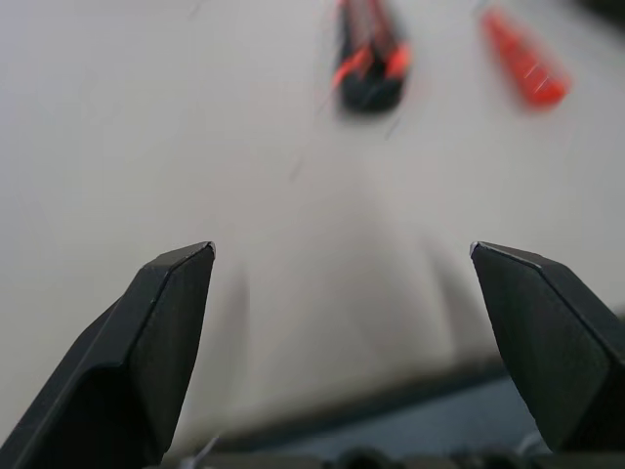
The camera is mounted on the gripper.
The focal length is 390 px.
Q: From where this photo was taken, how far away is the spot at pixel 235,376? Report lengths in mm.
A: 108 millimeters
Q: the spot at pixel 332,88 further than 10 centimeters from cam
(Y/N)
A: Y
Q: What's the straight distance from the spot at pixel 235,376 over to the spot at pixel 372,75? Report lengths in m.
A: 0.143 meters
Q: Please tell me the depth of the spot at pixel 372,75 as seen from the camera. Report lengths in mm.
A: 179 millimeters
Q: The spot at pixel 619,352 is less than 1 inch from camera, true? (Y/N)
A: N
